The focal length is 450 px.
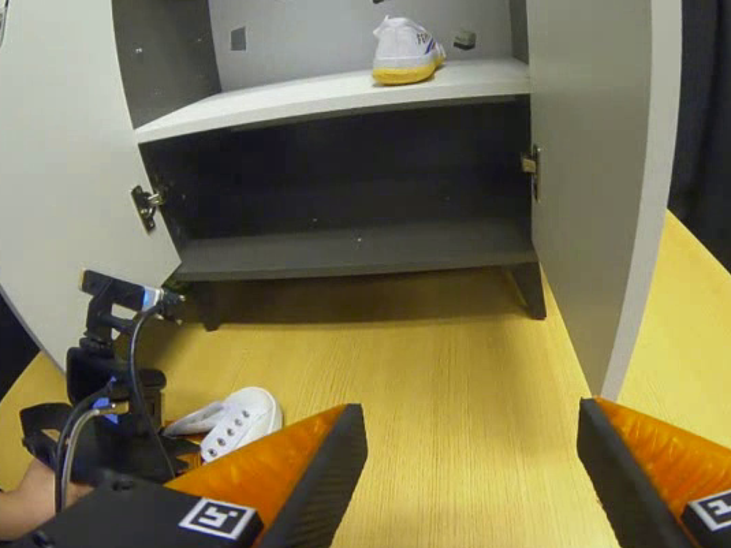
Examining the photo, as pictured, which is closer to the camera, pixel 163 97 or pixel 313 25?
pixel 163 97

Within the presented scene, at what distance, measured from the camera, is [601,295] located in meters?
0.251

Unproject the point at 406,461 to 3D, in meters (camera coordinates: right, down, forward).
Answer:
(0.031, 0.218, 0.410)

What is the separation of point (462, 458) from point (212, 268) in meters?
0.399

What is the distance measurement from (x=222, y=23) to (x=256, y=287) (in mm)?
533

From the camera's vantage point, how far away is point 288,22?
620mm

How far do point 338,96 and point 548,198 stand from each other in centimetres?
24.8

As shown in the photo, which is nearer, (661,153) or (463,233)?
(661,153)

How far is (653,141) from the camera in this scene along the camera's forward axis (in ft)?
0.525

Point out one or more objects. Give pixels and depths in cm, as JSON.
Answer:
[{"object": "floor", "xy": [433, 371], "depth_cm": 51.3}, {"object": "shoe", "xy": [228, 421], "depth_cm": 42.8}]

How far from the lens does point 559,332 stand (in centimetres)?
51.7

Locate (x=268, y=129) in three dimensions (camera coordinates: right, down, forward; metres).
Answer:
(-0.187, -0.289, 0.745)

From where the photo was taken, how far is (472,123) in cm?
67.3

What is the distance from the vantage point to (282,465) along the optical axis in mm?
114

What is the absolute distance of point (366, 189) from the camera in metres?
0.708

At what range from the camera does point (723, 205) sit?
83.8cm

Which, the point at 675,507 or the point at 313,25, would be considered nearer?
the point at 675,507

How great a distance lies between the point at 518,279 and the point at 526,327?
0.075m
